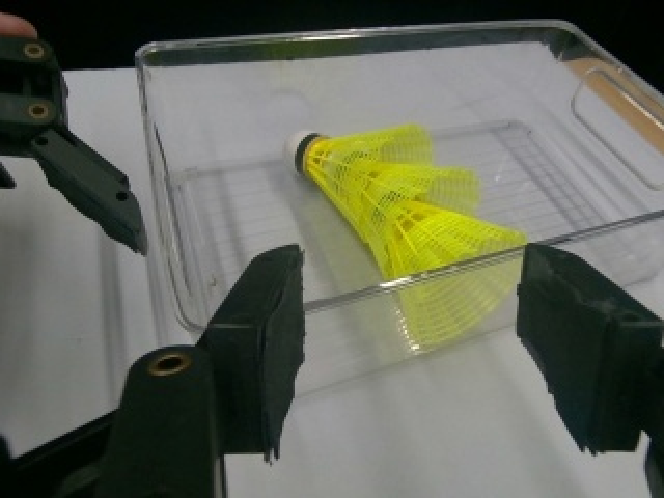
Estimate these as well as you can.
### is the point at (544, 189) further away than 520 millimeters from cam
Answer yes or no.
No

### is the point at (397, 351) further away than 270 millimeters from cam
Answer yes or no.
No

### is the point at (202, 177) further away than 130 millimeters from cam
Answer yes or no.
Yes

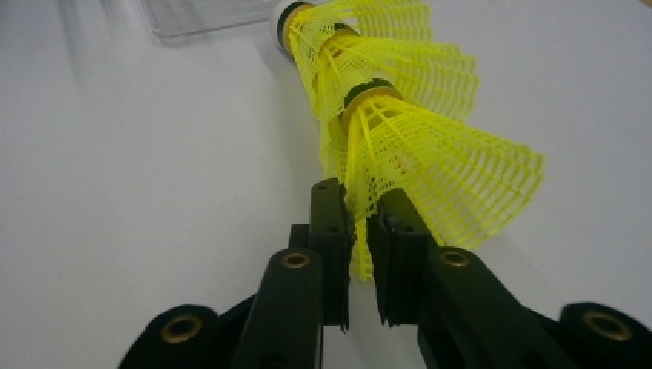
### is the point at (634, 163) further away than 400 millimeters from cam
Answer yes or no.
No

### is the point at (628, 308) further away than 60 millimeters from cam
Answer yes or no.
Yes

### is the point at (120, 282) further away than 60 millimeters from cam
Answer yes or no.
Yes

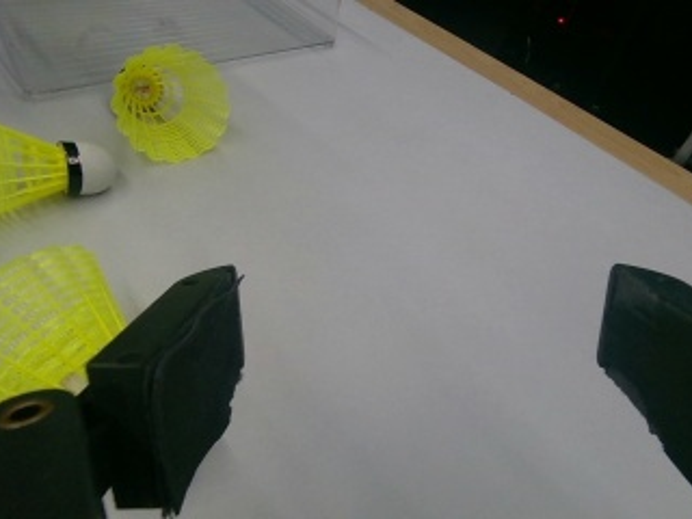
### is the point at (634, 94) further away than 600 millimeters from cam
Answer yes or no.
Yes

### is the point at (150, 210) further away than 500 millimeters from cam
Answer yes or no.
No

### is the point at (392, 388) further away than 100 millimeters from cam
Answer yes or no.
Yes

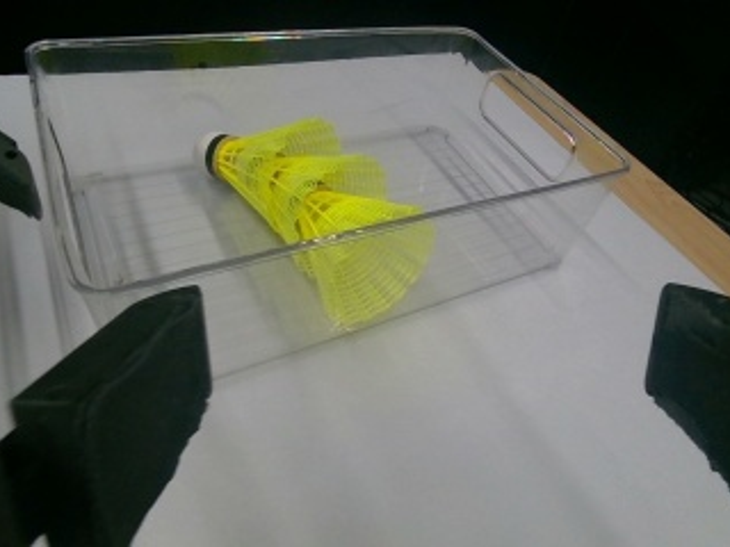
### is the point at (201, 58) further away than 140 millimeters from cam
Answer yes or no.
Yes

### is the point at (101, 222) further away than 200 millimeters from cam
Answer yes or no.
Yes

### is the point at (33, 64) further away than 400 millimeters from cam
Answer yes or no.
No

